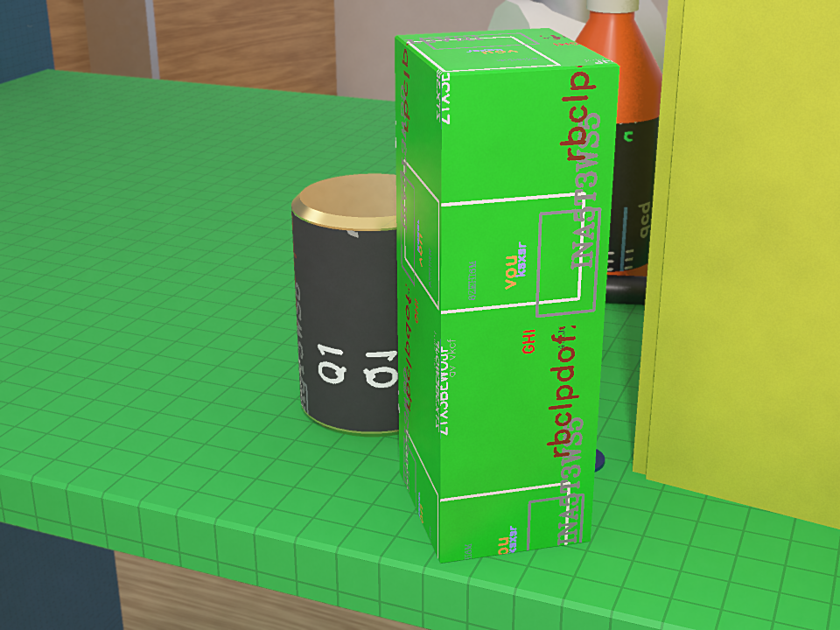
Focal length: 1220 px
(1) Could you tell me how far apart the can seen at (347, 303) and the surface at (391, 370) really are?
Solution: Around 3.9 cm
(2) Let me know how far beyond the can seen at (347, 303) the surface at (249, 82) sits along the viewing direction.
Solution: Around 373.5 cm
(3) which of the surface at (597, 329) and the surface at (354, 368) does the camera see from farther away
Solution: The surface at (354, 368)
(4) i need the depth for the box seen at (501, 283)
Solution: Around 44.1 cm
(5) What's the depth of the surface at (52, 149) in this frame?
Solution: Around 104.4 cm
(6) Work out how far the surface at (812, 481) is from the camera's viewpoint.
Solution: Around 50.4 cm
